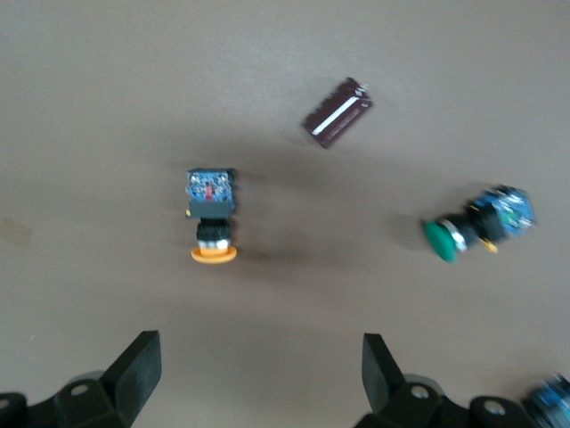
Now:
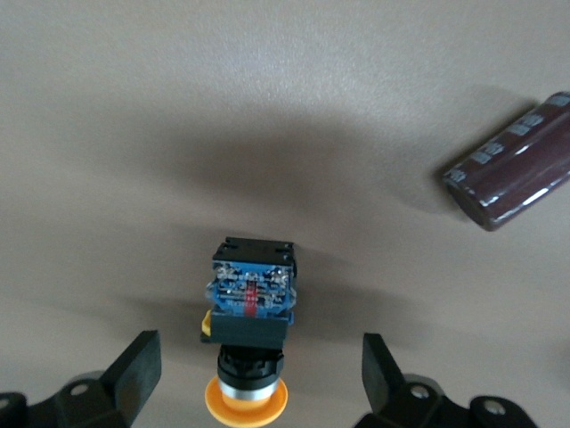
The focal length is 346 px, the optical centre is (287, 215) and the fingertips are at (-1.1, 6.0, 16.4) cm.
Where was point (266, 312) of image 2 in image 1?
[217, 198]
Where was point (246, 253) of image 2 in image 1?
[205, 169]
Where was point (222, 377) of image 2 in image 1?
[199, 238]
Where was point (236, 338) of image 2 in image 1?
[203, 214]
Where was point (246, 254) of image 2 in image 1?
[205, 171]
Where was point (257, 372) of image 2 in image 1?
[215, 232]
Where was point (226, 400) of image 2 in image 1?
[202, 251]
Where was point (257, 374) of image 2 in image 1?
[216, 234]
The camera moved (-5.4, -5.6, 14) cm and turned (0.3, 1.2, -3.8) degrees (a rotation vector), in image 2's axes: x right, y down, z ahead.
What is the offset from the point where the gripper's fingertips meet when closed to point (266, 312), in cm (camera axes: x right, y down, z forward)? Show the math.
Match in image 1: (217, 198)
Lens distortion: small
Without the rotation = (217, 198) rotated by (-0.3, -1.2, 3.8) degrees = (211, 195)
Parallax in y = 195 - 312 = -117 px
Pixels from centre = 195 - 215 = -20 px
Depth = (focal length · move down - pixels from centre · move ahead) / parallax = (346 · (-5.6) - (-20) · 14) / (-117) = (-1937.6 - (-280)) / (-117) = -1657.6 / (-117) = 14.2 cm
Right of the camera = (x - centre x) · depth / focal length = (266 - 287) · 14.2 / 346 = -0.9 cm
Down from the camera = (y - centre y) · depth / focal length = (312 - 215) · 14.2 / 346 = 4.0 cm
Offset = (right, down, depth) - fingertips = (-0.9, 4.0, 14.2) - (-1.1, 6.0, 16.4) = (0.2, -2.0, -2.2) cm
Between the fingers? no
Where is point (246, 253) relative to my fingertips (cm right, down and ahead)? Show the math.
Match in image 1: (205, 169)
Lens distortion: small
Without the rotation = (205, 169) rotated by (-0.3, -1.2, 3.8) degrees = (201, 165)
Parallax in y = 165 - 253 = -88 px
Pixels from centre = 165 - 215 = -50 px
Depth = (focal length · move down - pixels from centre · move ahead) / parallax = (346 · (-5.6) - (-50) · 14) / (-88) = (-1937.6 - (-700)) / (-88) = -1237.6 / (-88) = 14.1 cm
Right of the camera = (x - centre x) · depth / focal length = (246 - 287) · 14.1 / 346 = -1.7 cm
Down from the camera = (y - centre y) · depth / focal length = (253 - 215) · 14.1 / 346 = 1.5 cm
Offset = (right, down, depth) - fingertips = (-1.7, 1.5, 14.1) - (-1.1, 6.0, 16.4) = (-0.6, -4.5, -2.3) cm
Between the fingers? no
